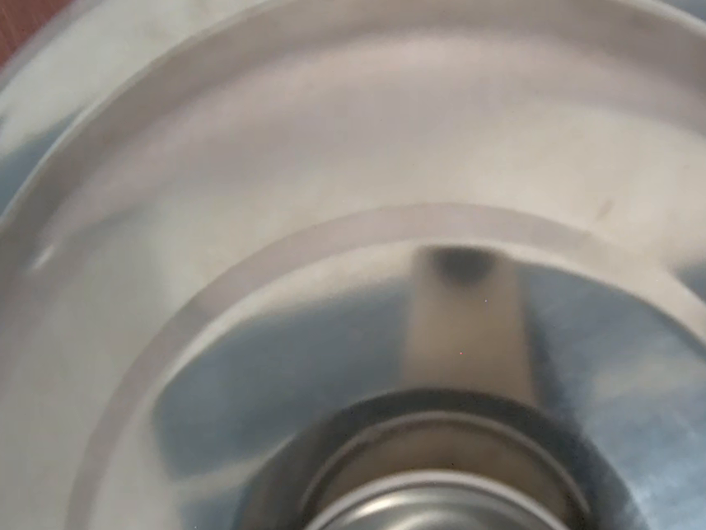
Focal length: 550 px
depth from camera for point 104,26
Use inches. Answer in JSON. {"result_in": 4.2}
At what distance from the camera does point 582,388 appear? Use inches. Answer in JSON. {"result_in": 3.6}
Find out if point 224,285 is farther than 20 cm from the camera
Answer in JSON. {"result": false}
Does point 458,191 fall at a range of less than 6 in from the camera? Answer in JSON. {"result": true}
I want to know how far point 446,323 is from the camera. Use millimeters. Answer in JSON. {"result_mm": 94}
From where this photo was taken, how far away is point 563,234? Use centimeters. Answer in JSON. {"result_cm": 9.2}
